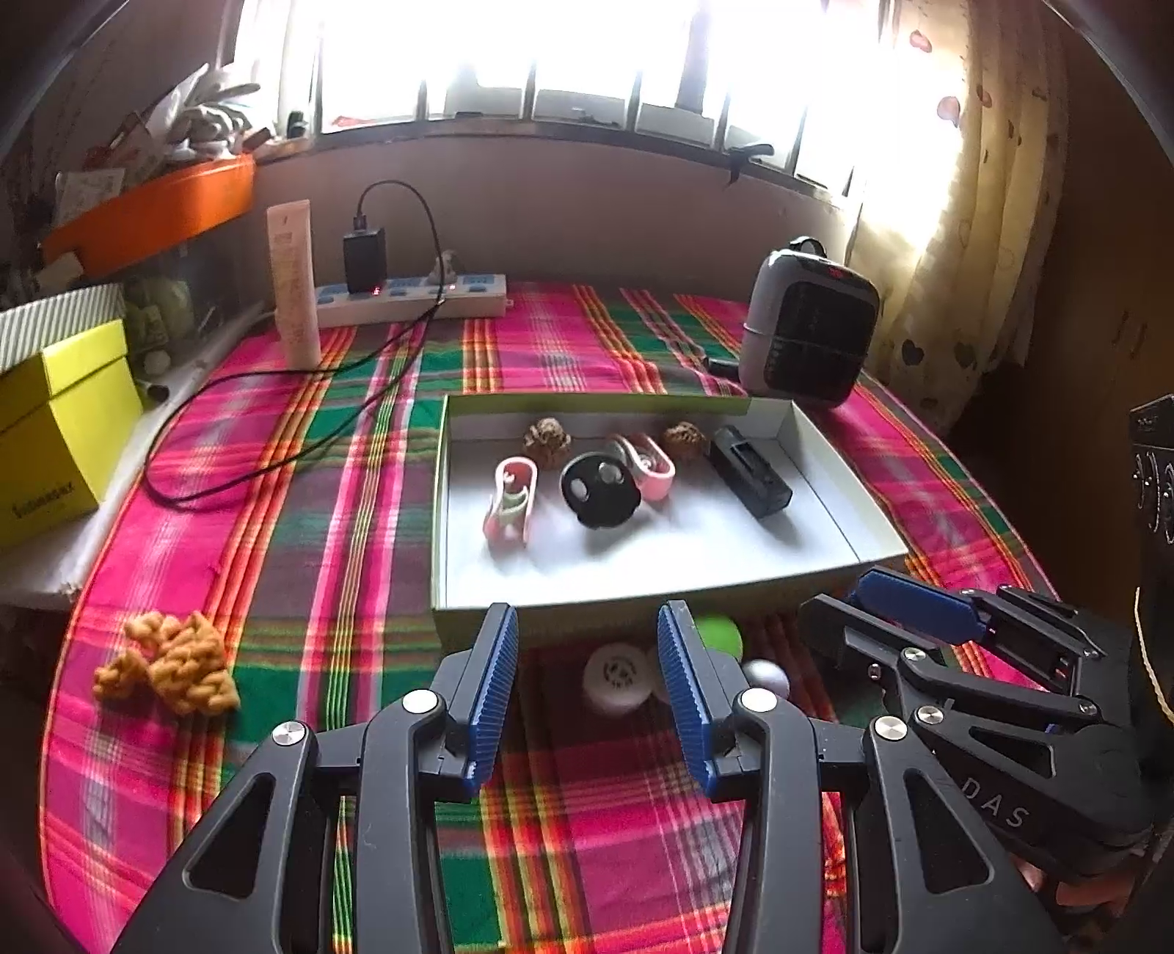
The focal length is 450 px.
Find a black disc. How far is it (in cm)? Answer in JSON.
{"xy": [599, 489], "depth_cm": 22.9}
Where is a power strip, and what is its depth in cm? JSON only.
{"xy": [412, 298], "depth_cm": 39.3}
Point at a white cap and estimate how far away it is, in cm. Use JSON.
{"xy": [618, 676], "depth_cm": 16.0}
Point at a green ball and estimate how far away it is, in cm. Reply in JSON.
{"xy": [720, 635], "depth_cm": 16.4}
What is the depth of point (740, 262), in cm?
60.6
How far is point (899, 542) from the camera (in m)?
0.21
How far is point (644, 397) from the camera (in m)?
0.28
